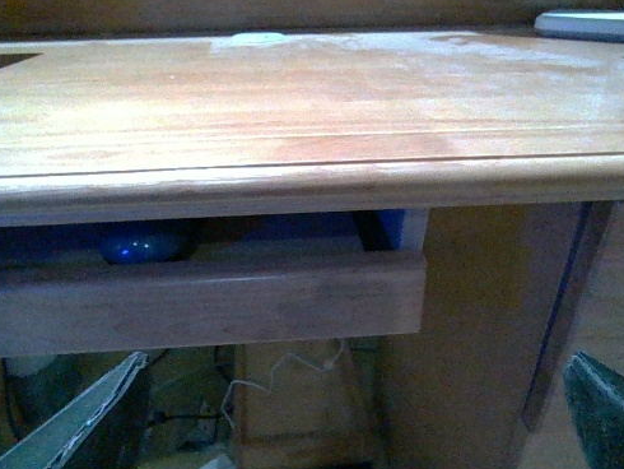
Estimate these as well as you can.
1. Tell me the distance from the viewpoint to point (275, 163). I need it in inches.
Around 9.8 in.
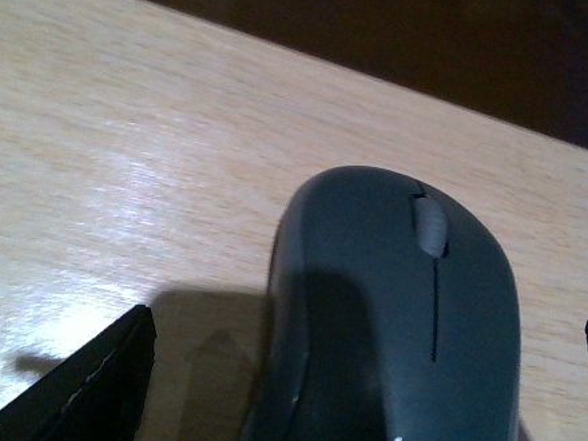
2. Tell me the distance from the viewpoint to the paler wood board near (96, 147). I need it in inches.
Around 5.1 in.
